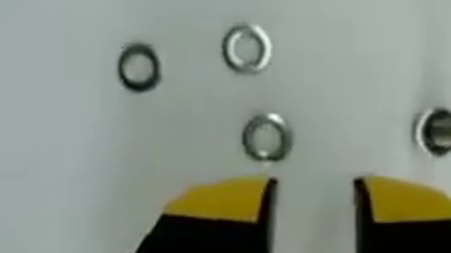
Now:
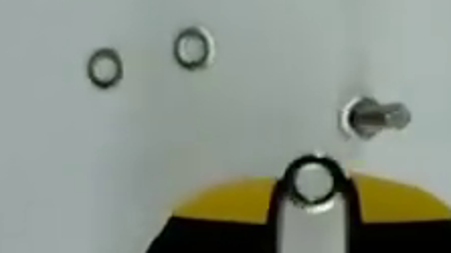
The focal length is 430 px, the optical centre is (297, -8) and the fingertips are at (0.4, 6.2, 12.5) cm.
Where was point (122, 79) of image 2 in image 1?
[160, 81]
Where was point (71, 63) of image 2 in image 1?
[99, 60]
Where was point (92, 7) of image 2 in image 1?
out of view
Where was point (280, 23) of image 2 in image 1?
[345, 22]
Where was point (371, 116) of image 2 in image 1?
out of view
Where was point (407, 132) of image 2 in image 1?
out of view
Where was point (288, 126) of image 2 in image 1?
[354, 139]
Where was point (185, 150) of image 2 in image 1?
[232, 165]
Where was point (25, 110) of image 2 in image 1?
[42, 110]
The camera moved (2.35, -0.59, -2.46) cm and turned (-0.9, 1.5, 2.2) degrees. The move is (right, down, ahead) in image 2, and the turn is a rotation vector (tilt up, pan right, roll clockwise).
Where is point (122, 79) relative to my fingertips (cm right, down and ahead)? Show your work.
In image 1: (160, 81)
Lens distortion: too large to triangulate
Depth by eye ≈ 18.4 cm
Right of the camera ≈ -8.1 cm
Down from the camera ≈ 4.1 cm
Offset = (right, down, depth) - fingertips = (-8.1, 4.1, 18.4) - (0.4, 6.2, 12.5) = (-8.5, -2.1, 5.9) cm
Between the fingers? no
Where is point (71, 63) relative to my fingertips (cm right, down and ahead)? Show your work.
In image 1: (99, 60)
Lens distortion: too large to triangulate
Depth by eye ≈ 18.3 cm
Right of the camera ≈ -10.8 cm
Down from the camera ≈ 3.4 cm
Offset = (right, down, depth) - fingertips = (-10.8, 3.4, 18.3) - (0.4, 6.2, 12.5) = (-11.2, -2.8, 5.8) cm
Between the fingers? no
